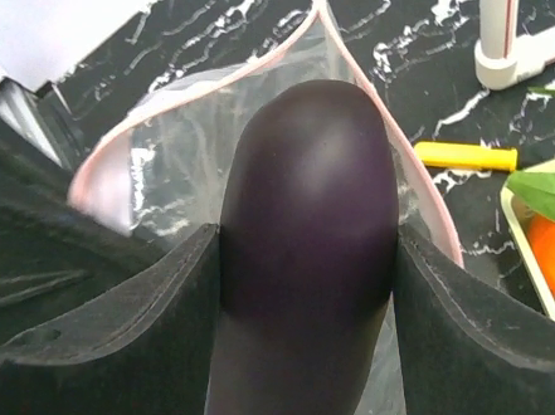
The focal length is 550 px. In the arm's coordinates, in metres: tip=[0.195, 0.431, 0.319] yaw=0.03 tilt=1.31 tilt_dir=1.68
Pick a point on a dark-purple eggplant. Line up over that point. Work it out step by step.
Dark-purple eggplant: pixel (308, 198)
Going straight down, the gripper lands at: (307, 233)
Gap right in the image ≈ 0.010 m
Gap up in the image ≈ -0.002 m
Image right, in the arm's axes = (cos(yaw), sin(yaw)) = (cos(0.03), sin(0.03)) = (1.000, 0.030)
Image up, in the arm's axes = (-sin(yaw), cos(yaw)) = (-0.030, 1.000)
Move = gap right × image right + gap up × image up = 0.010 × (1.000, 0.030) + (-0.002) × (-0.030, 1.000) = (0.010, -0.002) m
New position = tip + move = (0.195, 0.431) + (0.010, -0.002) = (0.205, 0.429) m
Distance to move = √(0.010² + (-0.002)²) = 0.010 m
Lined up already (within 0.02 m)? 0.010 < 0.02, so yes
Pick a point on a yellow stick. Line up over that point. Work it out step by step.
Yellow stick: pixel (466, 157)
Going straight down, the gripper lands at: (307, 233)
Gap right in the image ≈ 0.048 m
Gap up in the image ≈ 0.141 m
Image right, in the arm's axes = (cos(yaw), sin(yaw)) = (cos(0.03), sin(0.03)) = (1.000, 0.030)
Image up, in the arm's axes = (-sin(yaw), cos(yaw)) = (-0.030, 1.000)
Move = gap right × image right + gap up × image up = 0.048 × (1.000, 0.030) + 0.141 × (-0.030, 1.000) = (0.044, 0.142) m
New position = tip + move = (0.195, 0.431) + (0.044, 0.142) = (0.239, 0.573) m
Distance to move = √(0.044² + 0.142²) = 0.149 m
Lined up already (within 0.02 m)? 0.149 ≥ 0.02, so no
